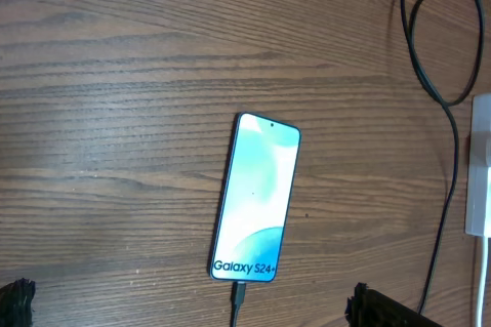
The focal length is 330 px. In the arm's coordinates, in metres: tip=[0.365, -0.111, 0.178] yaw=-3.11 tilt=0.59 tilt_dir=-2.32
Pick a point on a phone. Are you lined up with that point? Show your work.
Phone: at (251, 221)
Spot straight below the gripper: (93, 216)
Error right in the picture ~ 0.144 m
Error up in the picture ~ -0.012 m
Picture right, in the arm's axes = (cos(yaw), sin(yaw)) = (cos(-3.11), sin(-3.11)) = (-1.000, -0.032)
Picture up, in the arm's axes = (-sin(yaw), cos(yaw)) = (0.032, -1.000)
Move = error right * picture right + error up * picture up = 0.144 * (-1.000, -0.032) + (-0.012) * (0.032, -1.000) = (-0.144, 0.007) m
Target = tip + move = (0.365, -0.111) + (-0.144, 0.007) = (0.221, -0.104) m
Distance to move = sqrt((-0.144)**2 + 0.007**2) = 0.144 m
Lined up (within 0.02 m)? 0.144 >= 0.02, so no
